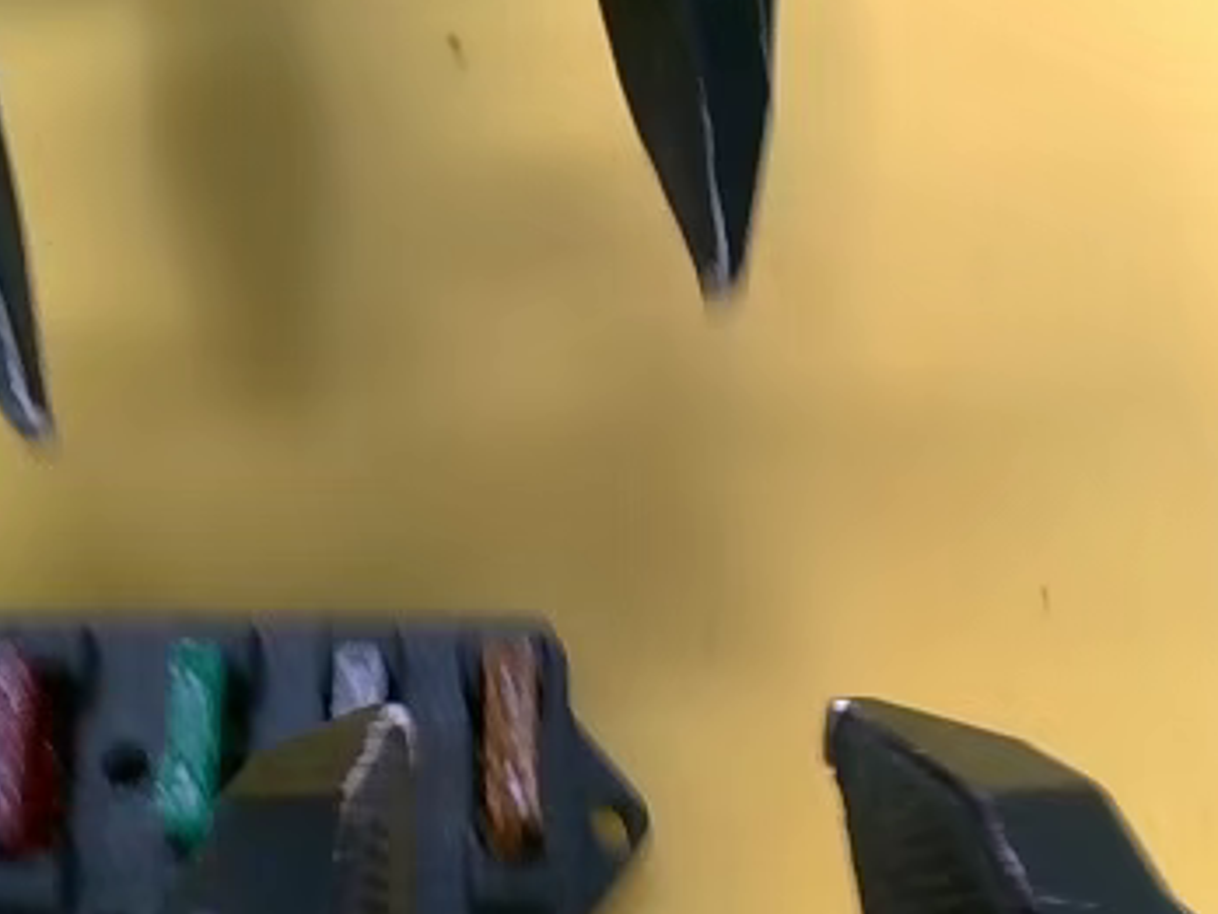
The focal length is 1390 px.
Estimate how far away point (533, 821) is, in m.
0.139
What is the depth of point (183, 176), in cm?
19.9
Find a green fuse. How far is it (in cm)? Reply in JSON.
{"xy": [187, 786], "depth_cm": 13.8}
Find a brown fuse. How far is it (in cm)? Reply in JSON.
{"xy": [512, 656], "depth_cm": 14.8}
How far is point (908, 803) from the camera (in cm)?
8.4
